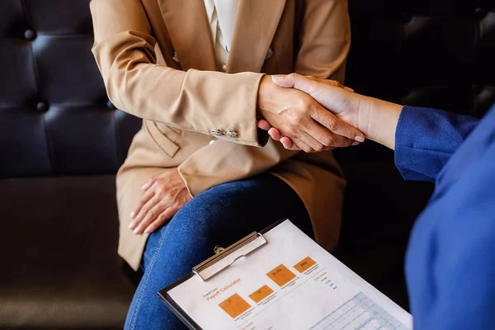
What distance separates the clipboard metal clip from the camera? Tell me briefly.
1.13 m or so.
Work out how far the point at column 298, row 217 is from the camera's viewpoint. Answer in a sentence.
I'd say 1.34 m.
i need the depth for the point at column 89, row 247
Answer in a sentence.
The depth is 1.43 m.
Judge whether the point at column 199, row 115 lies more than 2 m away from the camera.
no
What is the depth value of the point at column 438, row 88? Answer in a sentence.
The depth is 1.61 m.
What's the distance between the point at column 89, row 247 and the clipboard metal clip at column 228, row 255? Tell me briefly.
0.40 m
